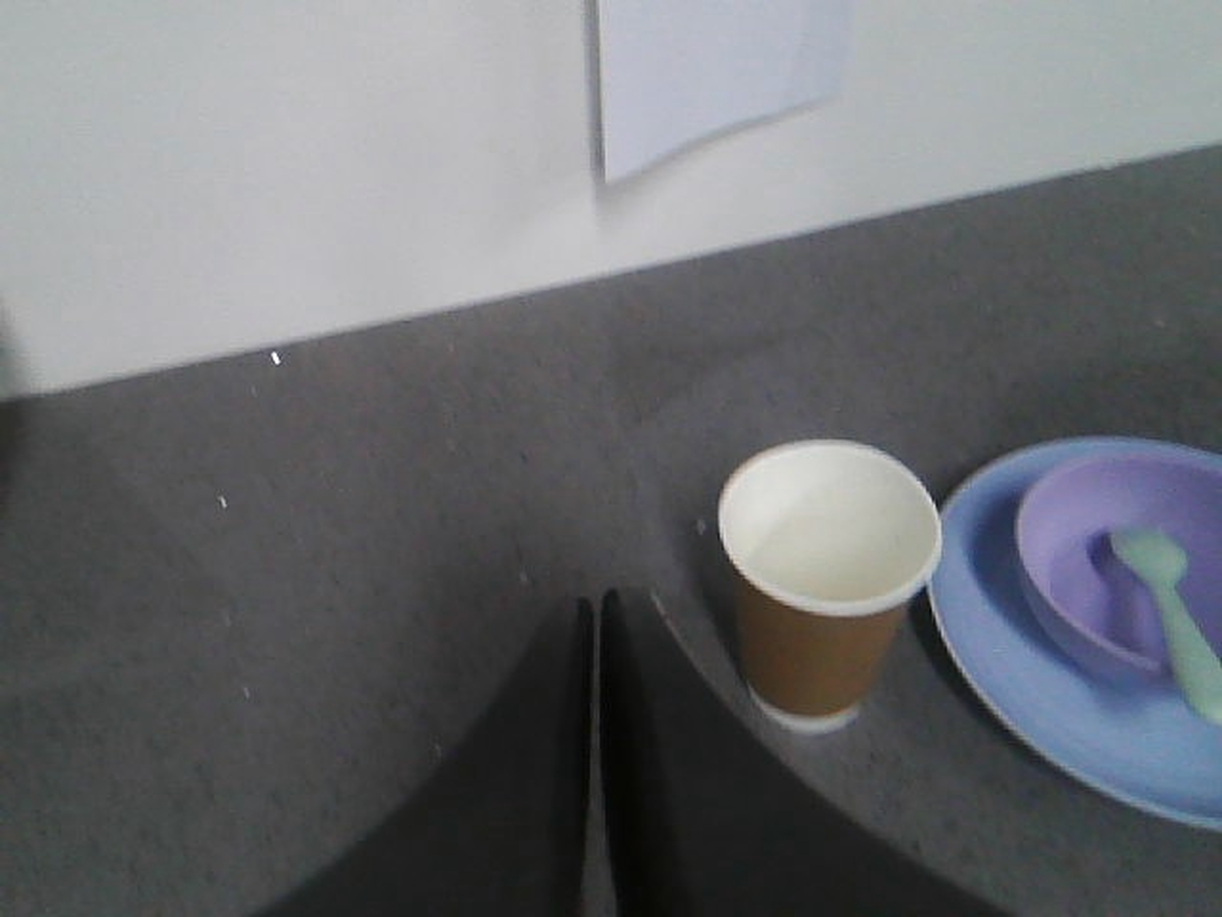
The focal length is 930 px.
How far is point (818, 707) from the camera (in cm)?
42.0
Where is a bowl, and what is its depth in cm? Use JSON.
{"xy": [1093, 606], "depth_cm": 46.6}
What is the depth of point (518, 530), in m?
0.555
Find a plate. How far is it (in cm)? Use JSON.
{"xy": [1135, 744], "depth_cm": 41.5}
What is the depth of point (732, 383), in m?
0.627
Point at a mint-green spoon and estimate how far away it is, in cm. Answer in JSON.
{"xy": [1148, 553], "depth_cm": 47.5}
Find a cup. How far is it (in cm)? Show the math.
Position in the image: (829, 526)
Opposite edges: (816, 441), (859, 707)
Size in the image = sqrt((859 - 816)**2 + (707 - 441)**2) = 269 px
Actual size ~ 12.4 cm
Depth = focal length * actual size / size in the image = 930 * 12.4 / 269 = 42.9 cm
